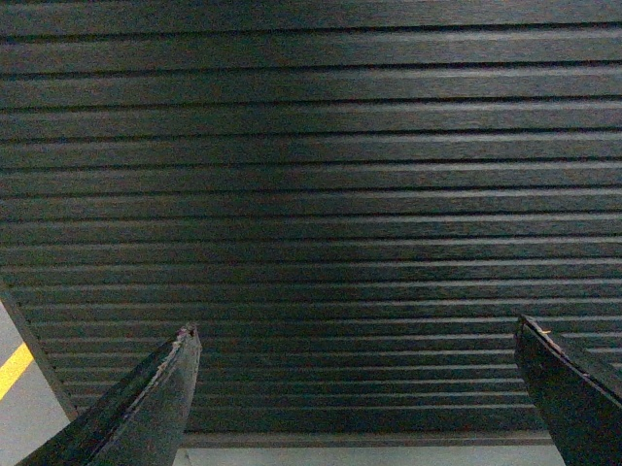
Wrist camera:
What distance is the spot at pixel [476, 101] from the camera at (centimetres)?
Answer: 28.0 centimetres
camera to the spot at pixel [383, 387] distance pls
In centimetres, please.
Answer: 42.1 centimetres
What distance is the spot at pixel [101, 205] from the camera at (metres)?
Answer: 0.323 metres
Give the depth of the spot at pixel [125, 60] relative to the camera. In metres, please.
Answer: 0.267 metres
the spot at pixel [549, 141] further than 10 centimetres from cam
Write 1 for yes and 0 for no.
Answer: 1
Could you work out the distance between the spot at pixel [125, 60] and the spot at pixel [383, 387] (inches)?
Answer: 15.0 inches
